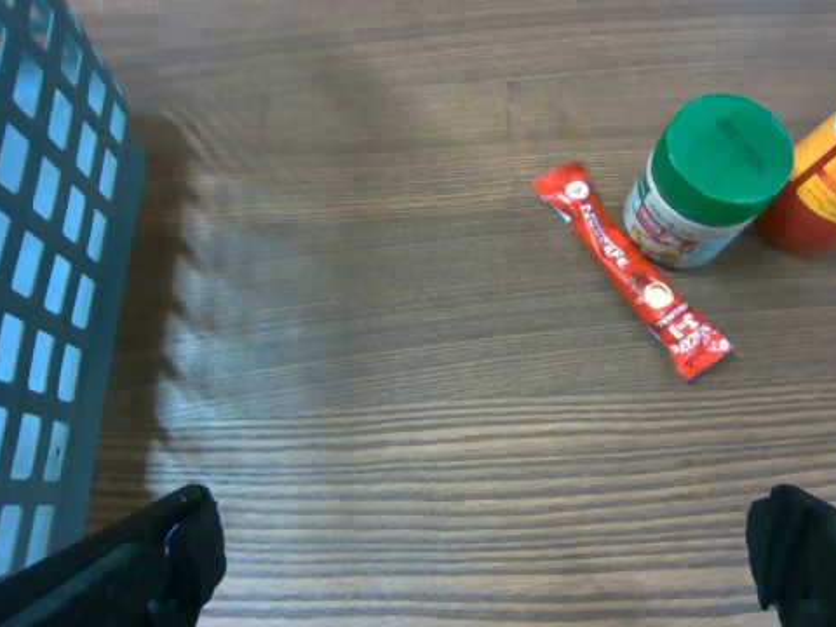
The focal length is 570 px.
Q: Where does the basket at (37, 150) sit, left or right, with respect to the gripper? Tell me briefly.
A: The basket? left.
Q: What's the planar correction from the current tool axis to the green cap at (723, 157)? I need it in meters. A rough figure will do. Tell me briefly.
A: Translate 0.11 m right and 0.02 m up.
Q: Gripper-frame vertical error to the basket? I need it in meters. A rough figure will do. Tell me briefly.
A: The basket is 0.03 m up.
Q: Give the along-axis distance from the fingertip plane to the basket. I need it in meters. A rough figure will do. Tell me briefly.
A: Roughly 0.18 m ahead of the tips.
